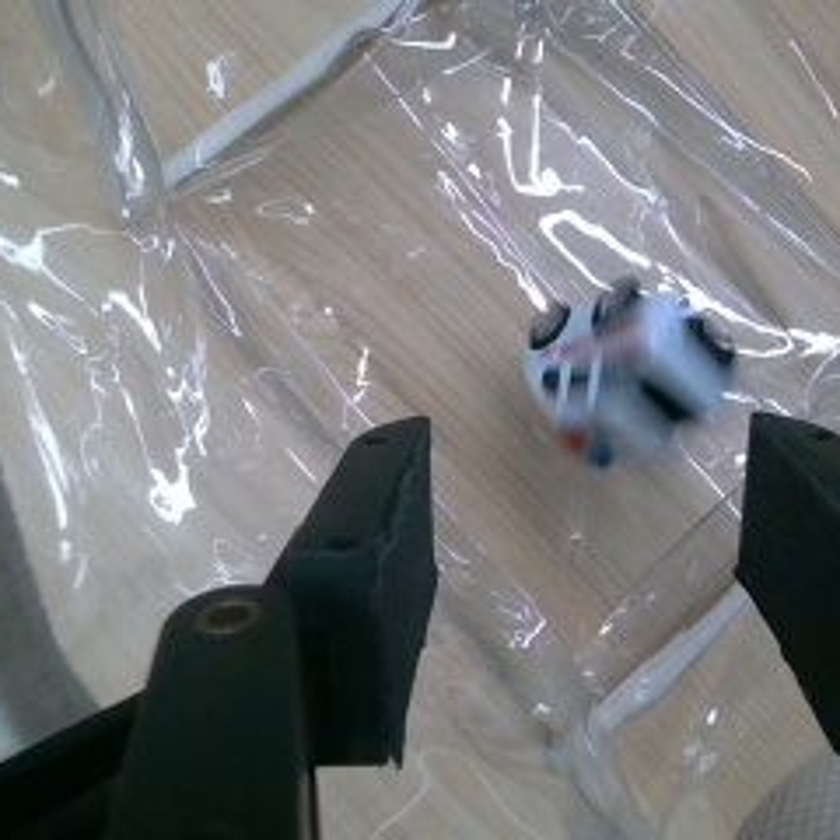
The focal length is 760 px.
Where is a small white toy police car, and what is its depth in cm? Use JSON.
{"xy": [628, 358], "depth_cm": 22.0}
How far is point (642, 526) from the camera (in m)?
0.261
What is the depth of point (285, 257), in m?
0.263
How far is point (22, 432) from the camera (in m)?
0.249
